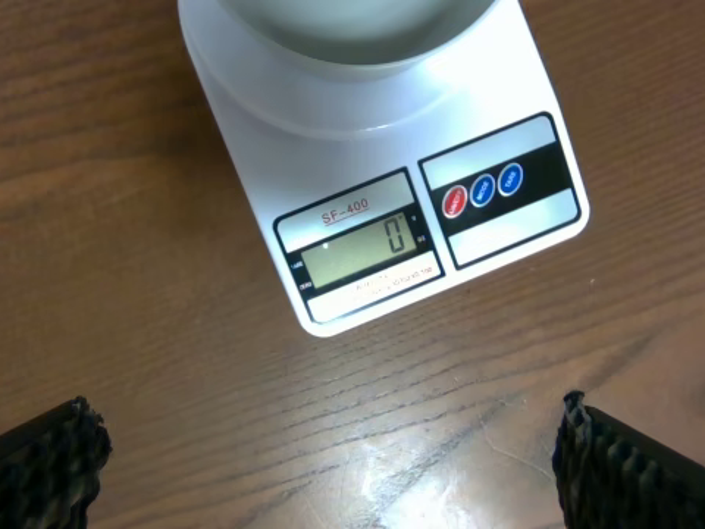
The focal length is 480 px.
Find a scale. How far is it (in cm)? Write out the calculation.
Position in the image: (409, 171)
Endpoints: (239, 175), (538, 55)
Span in the image = √((538 - 239)² + (175 - 55)²) = 322 px
True span ≈ 15.0 cm
Depth = focal length × true span / span in the image = 480 × 15.0 / 322 = 22.4 cm
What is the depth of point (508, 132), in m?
0.223
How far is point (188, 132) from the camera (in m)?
0.239
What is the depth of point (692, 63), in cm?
24.7
